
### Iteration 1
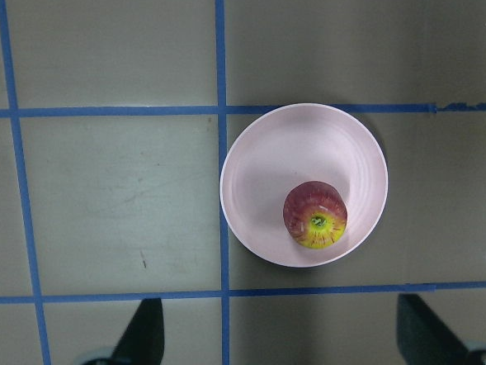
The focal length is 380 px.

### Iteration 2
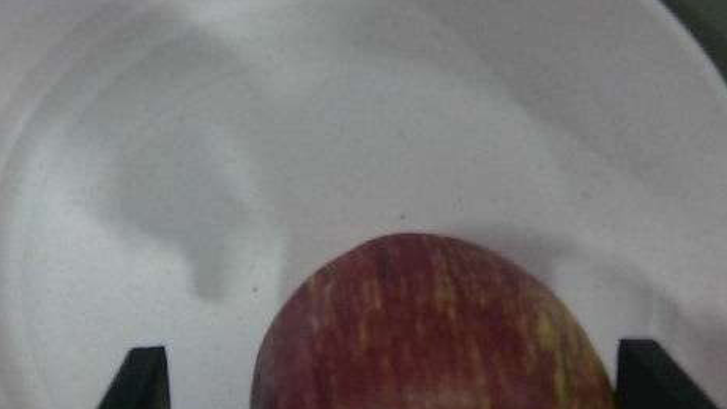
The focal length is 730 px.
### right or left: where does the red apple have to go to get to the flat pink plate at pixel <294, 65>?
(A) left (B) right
(A) left

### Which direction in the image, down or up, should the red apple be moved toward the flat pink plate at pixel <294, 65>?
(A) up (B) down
(A) up

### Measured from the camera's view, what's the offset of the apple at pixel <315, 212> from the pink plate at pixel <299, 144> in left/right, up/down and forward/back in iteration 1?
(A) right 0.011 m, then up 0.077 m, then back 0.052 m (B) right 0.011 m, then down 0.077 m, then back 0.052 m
(B) right 0.011 m, then down 0.077 m, then back 0.052 m

